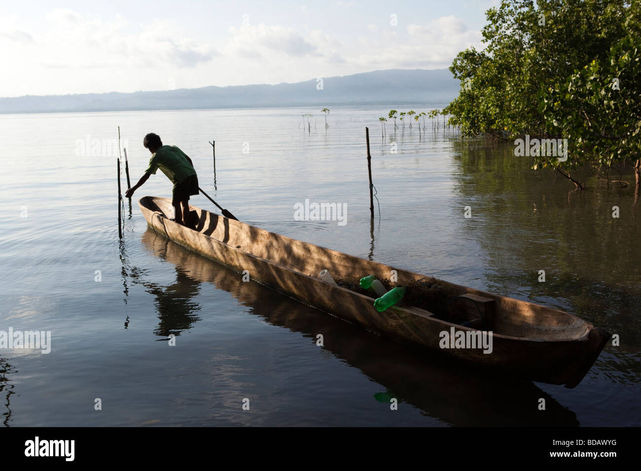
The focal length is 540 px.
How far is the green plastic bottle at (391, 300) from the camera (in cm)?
621.9
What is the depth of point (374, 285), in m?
6.844
